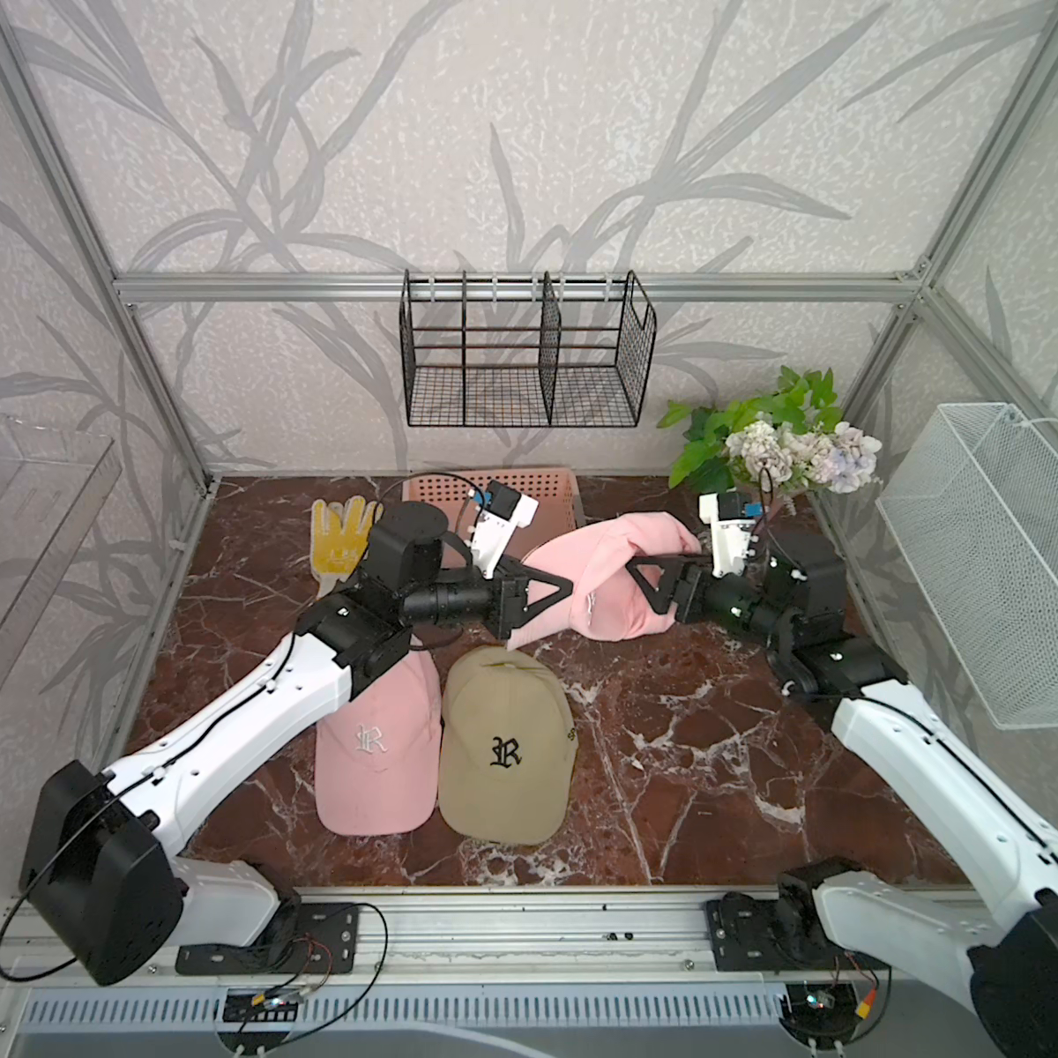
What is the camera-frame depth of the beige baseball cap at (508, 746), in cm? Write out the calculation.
Opposite edges: (439, 746), (577, 746)
True size: about 18.7 cm
Apparent size = 577 - 439 = 138 px
Focal length: about 650 px
Depth = focal length * true size / apparent size = 650 * 18.7 / 138 = 88.1 cm
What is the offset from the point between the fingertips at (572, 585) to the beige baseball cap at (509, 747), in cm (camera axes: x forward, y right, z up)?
14.2, -6.1, -21.9
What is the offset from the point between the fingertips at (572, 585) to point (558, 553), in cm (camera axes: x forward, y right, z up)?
-0.3, -1.5, 3.5
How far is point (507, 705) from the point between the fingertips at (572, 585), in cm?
23.1
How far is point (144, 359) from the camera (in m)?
1.033
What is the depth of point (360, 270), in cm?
96.2
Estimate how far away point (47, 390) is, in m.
0.855
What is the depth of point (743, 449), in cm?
86.3
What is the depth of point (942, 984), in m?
0.505
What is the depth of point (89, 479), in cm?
73.2
